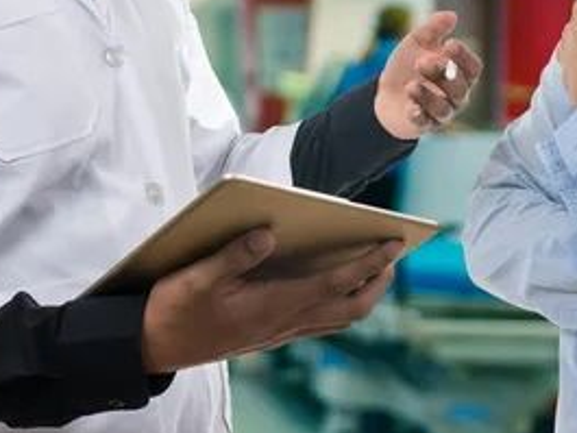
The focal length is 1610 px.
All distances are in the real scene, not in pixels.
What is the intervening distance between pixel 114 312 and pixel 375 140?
0.52m

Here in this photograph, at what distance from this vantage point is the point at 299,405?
214 inches

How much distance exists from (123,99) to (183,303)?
1.03 feet

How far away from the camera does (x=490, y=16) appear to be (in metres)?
7.35

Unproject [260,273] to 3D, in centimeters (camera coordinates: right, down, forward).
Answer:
(-2, 4, 114)

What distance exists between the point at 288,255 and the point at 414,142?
515mm

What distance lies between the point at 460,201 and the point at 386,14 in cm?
139

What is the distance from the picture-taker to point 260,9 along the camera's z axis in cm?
642

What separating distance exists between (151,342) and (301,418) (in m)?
4.21

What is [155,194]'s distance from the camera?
1.37 m

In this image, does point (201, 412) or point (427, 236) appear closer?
point (427, 236)

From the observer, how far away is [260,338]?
115 cm

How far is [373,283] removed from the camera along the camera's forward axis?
3.89ft

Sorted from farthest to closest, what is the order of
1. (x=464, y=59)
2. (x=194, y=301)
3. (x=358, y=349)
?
(x=358, y=349), (x=464, y=59), (x=194, y=301)

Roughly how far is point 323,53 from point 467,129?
6.17 feet

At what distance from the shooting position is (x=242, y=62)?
6.26m

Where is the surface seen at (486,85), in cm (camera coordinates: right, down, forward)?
(87, -57, 704)

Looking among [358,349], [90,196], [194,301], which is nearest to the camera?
[194,301]

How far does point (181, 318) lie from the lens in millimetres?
1116

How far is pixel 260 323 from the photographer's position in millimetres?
1136

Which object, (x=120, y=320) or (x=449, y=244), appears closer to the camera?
(x=120, y=320)

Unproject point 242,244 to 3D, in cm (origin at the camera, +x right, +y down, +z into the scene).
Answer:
(-3, 2, 108)
